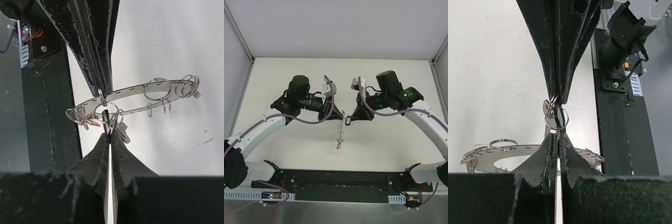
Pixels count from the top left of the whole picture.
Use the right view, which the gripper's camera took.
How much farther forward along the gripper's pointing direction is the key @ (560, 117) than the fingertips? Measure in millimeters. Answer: About 21 mm, forward only.
